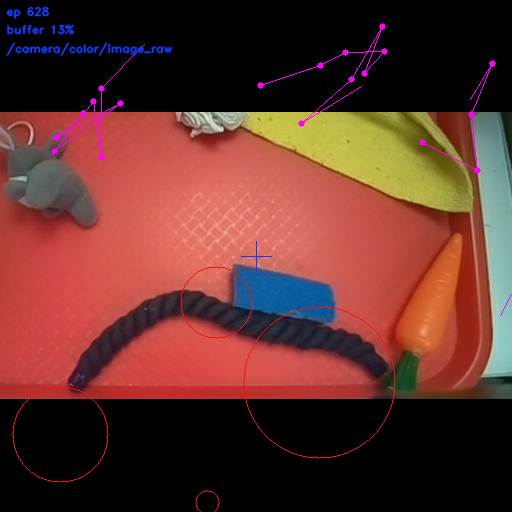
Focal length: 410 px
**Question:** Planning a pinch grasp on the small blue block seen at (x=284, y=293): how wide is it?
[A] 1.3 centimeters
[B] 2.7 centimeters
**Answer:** [B] 2.7 centimeters

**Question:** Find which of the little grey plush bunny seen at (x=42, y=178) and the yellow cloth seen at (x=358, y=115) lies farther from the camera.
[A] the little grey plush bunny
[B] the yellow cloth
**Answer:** [B] the yellow cloth

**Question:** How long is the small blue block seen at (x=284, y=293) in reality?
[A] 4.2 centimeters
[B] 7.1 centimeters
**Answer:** [B] 7.1 centimeters

